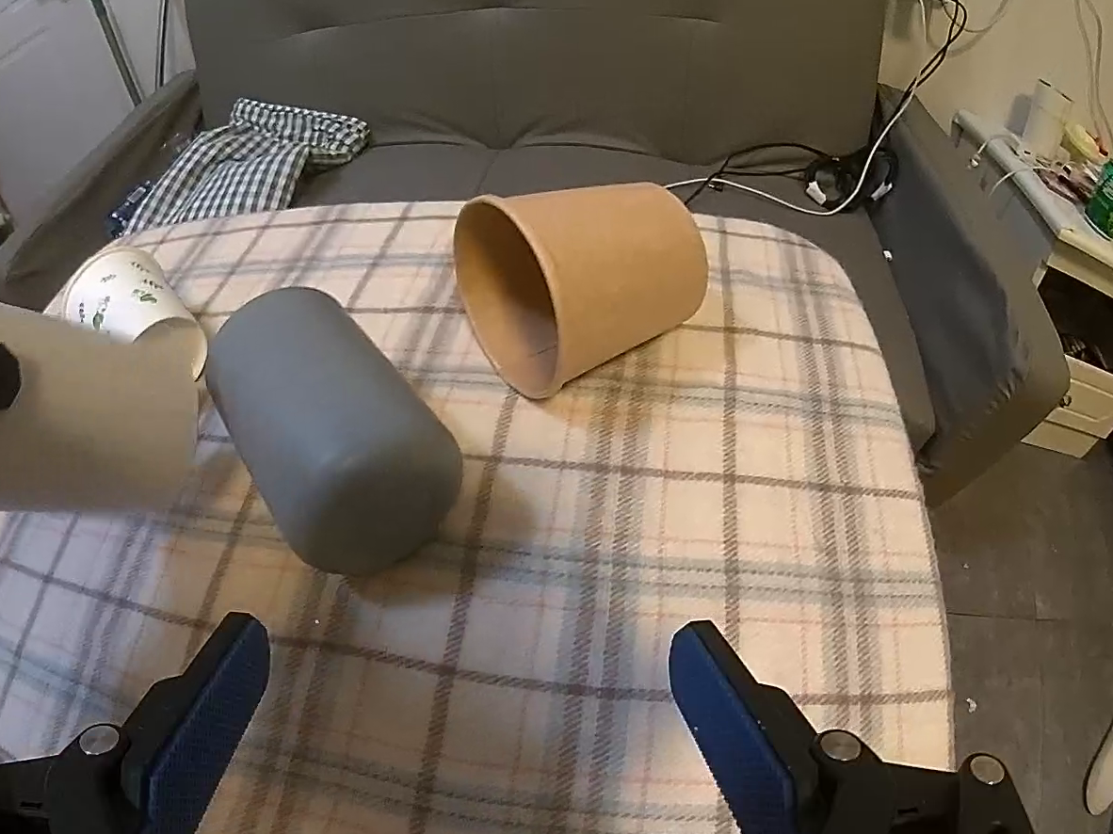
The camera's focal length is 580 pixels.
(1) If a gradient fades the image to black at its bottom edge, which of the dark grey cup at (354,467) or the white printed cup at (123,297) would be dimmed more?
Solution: The dark grey cup
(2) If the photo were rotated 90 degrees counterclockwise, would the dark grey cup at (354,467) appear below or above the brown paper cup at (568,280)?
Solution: Below
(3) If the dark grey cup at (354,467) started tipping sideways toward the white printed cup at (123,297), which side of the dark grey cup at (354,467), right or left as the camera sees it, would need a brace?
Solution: Left
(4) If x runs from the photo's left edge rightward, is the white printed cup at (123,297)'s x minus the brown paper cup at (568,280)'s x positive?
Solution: No
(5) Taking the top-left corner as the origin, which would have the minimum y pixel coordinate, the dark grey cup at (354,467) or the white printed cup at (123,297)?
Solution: The white printed cup
